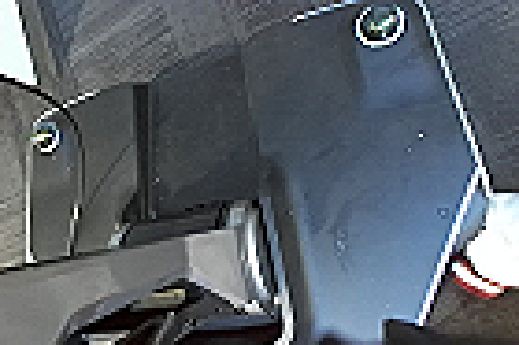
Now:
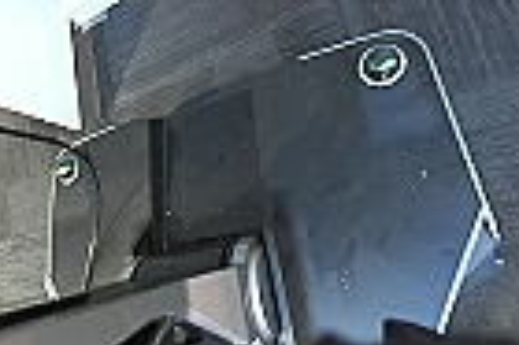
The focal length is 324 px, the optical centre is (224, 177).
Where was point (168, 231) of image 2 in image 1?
[156, 200]
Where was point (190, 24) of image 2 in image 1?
out of view
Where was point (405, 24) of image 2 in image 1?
out of view
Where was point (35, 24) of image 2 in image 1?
out of view
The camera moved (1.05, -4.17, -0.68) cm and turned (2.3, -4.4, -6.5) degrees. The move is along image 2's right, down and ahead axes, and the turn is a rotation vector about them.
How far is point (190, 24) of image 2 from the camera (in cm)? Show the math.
Match in image 1: out of view, so can't triangulate
Depth ≈ 85.8 cm
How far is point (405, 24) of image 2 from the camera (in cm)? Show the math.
Match in image 1: out of view, so can't triangulate
Depth ≈ 65.4 cm
